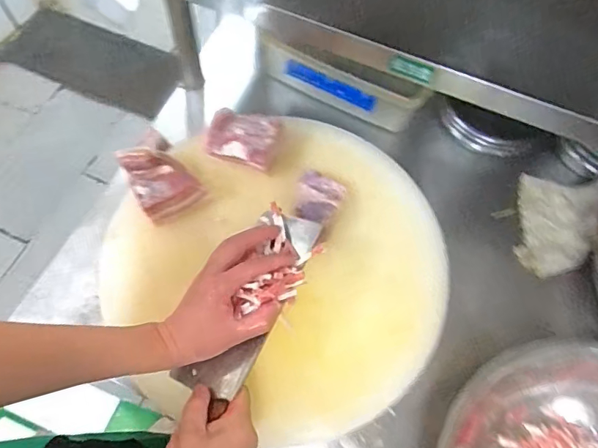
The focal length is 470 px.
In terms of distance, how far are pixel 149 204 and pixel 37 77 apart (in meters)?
1.582

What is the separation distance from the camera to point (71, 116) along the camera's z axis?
1776 millimetres

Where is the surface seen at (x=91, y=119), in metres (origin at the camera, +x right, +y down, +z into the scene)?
(-0.785, -0.396, 1.773)

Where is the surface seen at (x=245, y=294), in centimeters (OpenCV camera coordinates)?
(-5.6, 7.5, 49.3)

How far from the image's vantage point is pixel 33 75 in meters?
1.829

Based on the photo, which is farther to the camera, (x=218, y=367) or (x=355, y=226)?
(x=355, y=226)

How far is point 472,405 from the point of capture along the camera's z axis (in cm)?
58.5

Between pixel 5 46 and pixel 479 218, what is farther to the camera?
pixel 5 46

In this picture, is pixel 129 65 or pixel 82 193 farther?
pixel 129 65

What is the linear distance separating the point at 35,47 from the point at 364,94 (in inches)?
65.85

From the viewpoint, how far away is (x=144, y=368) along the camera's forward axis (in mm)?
469

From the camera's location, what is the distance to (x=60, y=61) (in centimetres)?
183.7

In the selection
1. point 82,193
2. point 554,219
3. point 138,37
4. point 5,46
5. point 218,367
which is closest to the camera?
point 218,367

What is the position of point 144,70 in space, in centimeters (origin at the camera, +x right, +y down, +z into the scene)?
(-60.3, -59.7, 182.0)

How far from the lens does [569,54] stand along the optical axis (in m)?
0.798

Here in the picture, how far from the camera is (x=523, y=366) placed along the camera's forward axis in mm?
581

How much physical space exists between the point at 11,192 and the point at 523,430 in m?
1.708

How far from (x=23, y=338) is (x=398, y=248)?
446 millimetres

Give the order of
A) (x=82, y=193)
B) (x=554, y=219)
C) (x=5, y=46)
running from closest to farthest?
(x=554, y=219)
(x=82, y=193)
(x=5, y=46)

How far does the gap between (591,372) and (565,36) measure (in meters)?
0.545

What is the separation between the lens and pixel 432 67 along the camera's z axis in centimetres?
57.1

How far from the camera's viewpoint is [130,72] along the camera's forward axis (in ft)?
5.998

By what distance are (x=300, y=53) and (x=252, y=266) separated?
373 mm
